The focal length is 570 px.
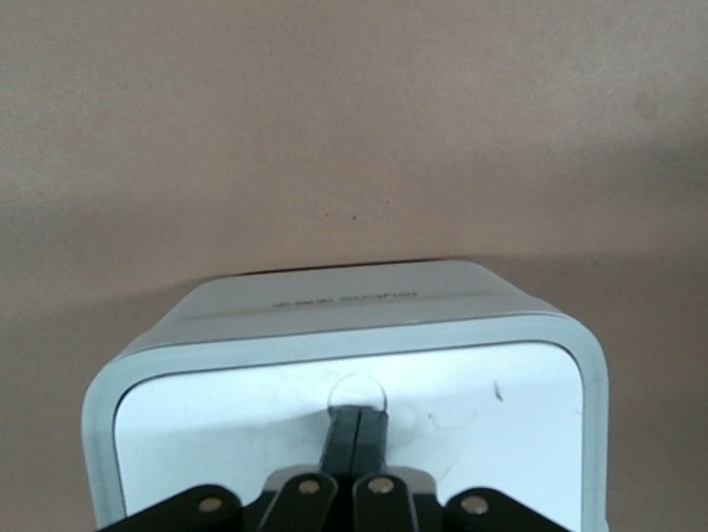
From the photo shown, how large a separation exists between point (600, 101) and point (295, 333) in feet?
0.639

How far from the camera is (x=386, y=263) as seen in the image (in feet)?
0.895

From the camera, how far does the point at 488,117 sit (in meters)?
0.260

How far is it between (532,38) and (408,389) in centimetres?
18.3

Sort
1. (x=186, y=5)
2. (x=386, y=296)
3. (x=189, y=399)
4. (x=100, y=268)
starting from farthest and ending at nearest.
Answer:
1. (x=100, y=268)
2. (x=186, y=5)
3. (x=386, y=296)
4. (x=189, y=399)

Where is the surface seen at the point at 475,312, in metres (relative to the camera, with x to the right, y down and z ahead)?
(0.035, 0.013, 0.161)

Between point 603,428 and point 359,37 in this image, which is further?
point 359,37

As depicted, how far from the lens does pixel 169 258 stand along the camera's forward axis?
268 mm

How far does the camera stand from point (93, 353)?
0.903 ft

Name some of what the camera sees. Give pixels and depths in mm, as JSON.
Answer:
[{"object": "lid", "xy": [258, 422], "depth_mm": 157}, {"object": "bin", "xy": [507, 403], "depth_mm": 157}]

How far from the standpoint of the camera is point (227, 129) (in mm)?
257

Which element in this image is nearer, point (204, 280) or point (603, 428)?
point (603, 428)

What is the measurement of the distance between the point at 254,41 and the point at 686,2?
0.662 feet

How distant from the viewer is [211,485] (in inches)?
4.64

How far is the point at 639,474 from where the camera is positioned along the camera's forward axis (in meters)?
0.303

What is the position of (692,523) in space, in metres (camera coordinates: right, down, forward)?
(0.193, 0.148, 0.311)

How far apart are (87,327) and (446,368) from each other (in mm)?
190

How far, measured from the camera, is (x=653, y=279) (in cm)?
28.0
